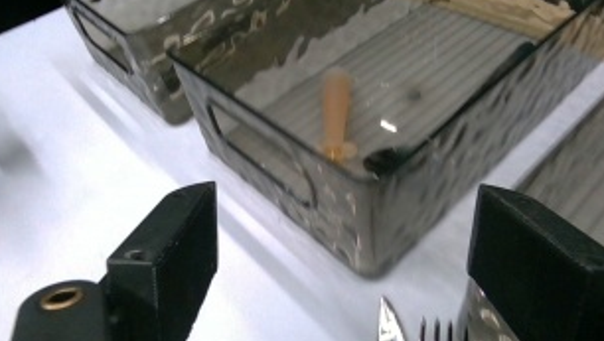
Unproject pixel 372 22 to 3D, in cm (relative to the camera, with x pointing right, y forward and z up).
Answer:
(5.7, 34.9, 12.0)

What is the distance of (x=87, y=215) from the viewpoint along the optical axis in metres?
0.27

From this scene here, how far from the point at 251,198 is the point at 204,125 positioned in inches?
2.07

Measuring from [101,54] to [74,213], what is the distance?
5.63 inches

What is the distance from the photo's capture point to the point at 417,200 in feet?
0.62

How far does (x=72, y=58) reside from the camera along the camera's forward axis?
0.41m

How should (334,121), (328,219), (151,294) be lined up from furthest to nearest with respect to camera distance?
(334,121) > (328,219) > (151,294)

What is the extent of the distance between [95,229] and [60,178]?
6.3 cm

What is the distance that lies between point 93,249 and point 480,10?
341mm

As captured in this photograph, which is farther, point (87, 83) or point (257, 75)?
point (87, 83)

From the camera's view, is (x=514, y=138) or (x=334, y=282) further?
(x=514, y=138)

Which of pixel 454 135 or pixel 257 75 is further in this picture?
pixel 257 75

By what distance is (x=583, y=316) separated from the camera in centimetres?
6.8

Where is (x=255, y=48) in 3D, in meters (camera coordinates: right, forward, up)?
(-0.030, 0.282, 0.080)

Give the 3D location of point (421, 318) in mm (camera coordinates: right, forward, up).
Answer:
(55, 195, -68)

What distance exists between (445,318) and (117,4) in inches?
14.65

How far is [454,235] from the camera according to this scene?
0.730 ft

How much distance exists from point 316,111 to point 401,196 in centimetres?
14.3

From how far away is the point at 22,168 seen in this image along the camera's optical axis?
1.009 feet

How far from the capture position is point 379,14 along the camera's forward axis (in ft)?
1.15

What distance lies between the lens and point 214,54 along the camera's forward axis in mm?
262

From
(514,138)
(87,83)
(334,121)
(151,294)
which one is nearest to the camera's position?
(151,294)

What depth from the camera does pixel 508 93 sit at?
0.20 m
